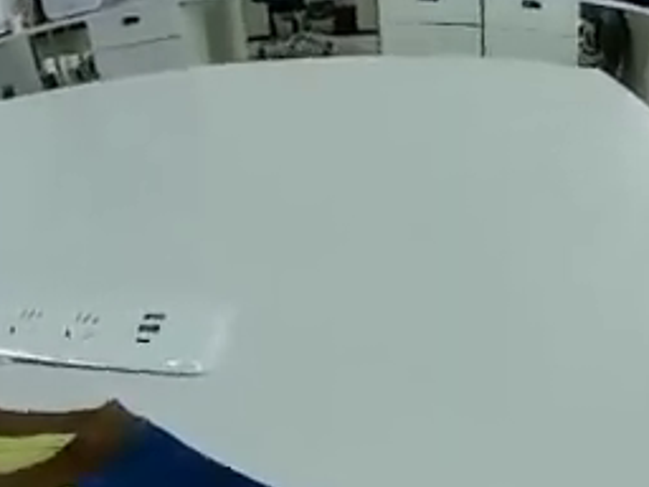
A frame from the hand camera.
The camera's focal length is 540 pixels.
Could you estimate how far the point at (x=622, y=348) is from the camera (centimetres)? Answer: 26.2 centimetres.
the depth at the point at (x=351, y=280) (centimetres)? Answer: 32.3 centimetres.
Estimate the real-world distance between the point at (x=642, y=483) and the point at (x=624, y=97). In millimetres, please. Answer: 596 millimetres.
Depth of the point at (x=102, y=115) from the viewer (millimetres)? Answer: 645 millimetres.
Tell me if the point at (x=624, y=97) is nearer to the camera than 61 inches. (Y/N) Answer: Y.
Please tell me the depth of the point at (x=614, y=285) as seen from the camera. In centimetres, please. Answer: 30.9 centimetres.
